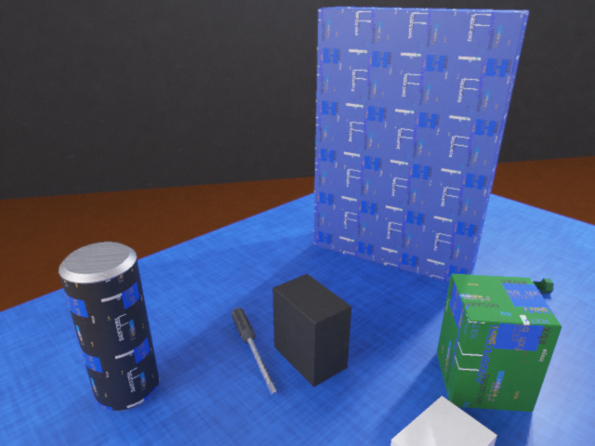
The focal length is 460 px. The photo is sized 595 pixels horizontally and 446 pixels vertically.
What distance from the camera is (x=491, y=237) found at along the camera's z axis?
2.092 feet

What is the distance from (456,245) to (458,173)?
86 mm

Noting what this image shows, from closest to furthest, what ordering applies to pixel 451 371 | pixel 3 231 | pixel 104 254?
pixel 104 254
pixel 451 371
pixel 3 231

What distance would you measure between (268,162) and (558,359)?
2.49m

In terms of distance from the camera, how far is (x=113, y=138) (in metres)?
2.58

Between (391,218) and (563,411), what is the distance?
25.5 centimetres

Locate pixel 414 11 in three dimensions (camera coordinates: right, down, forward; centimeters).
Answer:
(11.3, -20.4, 43.9)

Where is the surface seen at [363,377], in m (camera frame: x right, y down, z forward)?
(0.059, 0.138, 0.407)

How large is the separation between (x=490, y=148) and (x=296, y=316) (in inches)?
10.13

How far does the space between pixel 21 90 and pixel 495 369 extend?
269.6 centimetres

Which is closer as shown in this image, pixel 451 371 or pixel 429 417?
pixel 429 417

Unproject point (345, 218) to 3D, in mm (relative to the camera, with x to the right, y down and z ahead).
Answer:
(60, -5, 573)

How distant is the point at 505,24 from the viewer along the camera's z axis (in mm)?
407

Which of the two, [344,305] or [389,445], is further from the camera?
[344,305]

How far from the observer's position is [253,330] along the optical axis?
0.45 meters

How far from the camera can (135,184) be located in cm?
272.1

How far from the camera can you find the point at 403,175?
20.17 inches

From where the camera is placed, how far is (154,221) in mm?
2362

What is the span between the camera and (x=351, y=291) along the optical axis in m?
0.52

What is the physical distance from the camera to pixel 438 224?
515 mm

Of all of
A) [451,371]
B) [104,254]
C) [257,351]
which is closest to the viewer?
[104,254]

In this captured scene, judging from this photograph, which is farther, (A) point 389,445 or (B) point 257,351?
(B) point 257,351

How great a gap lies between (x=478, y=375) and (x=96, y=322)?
29.4 centimetres
